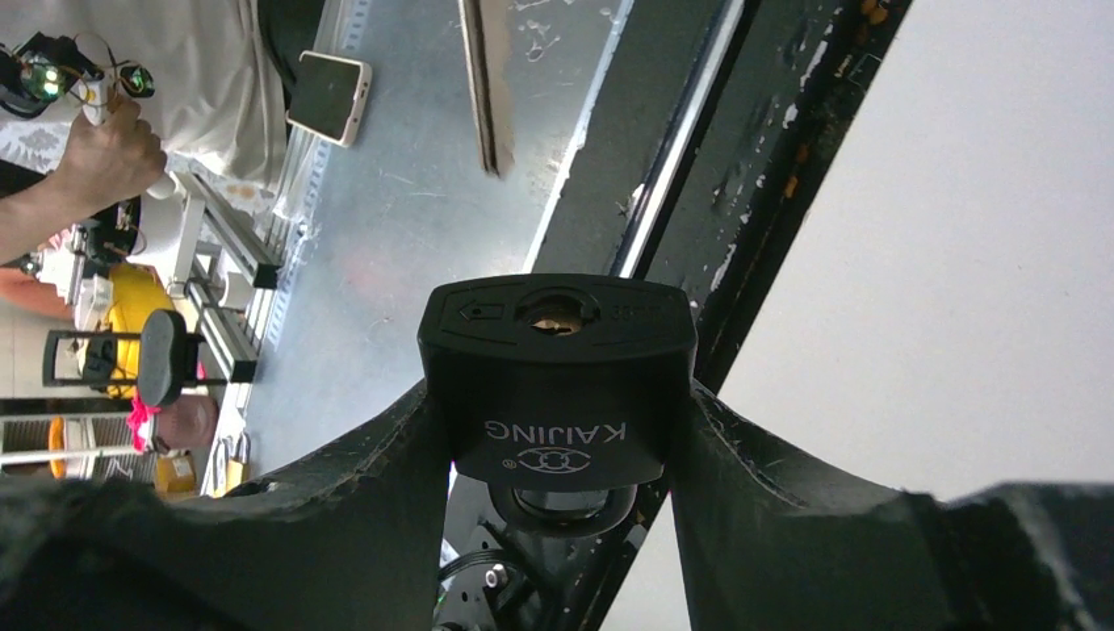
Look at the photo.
What are the coordinates, in centimeters, of the phone in a camera-centered frame with axes x right, y down, z forward?

(-22.6, -23.7, 55.9)

Give the position of the padlock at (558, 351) in the camera frame (x right, y down, z forward), in centimeters.

(-0.1, 0.7, 10.9)

